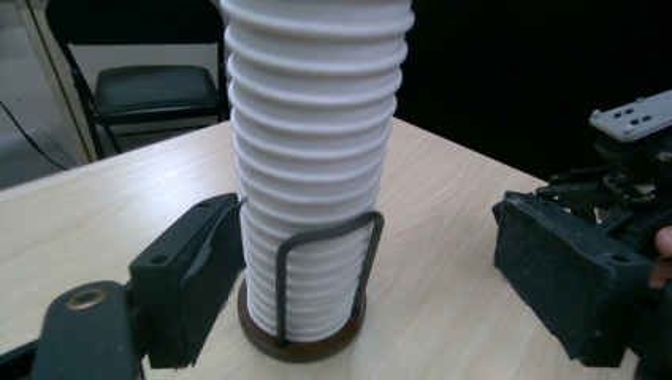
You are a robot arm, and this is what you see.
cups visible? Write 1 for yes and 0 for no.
1
